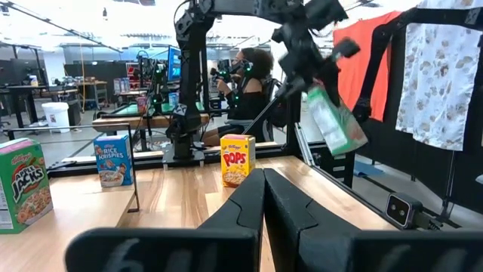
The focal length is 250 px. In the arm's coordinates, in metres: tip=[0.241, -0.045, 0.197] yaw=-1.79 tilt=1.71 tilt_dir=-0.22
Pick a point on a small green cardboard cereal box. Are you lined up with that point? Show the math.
Small green cardboard cereal box: at (26, 199)
Spot straight below the gripper: below the image
Offset right in the image ≈ -0.343 m
Offset up in the image ≈ 0.234 m
Image right, in the arm's axes = (cos(yaw), sin(yaw)) = (cos(-1.79), sin(-1.79)) = (-0.217, -0.976)
Image up, in the arm's axes = (-sin(yaw), cos(yaw)) = (0.976, -0.217)
Move = offset right × image right + offset up × image up = -0.343 × (-0.217, -0.976) + 0.234 × (0.976, -0.217) = (0.303, 0.284) m
Goal = tip + move = (0.241, -0.045) + (0.303, 0.284) = (0.544, 0.239) m
Distance to move = √(0.303² + 0.284²) = 0.415 m
Lined up (within 0.02 m)? 0.415 ≥ 0.02, so no
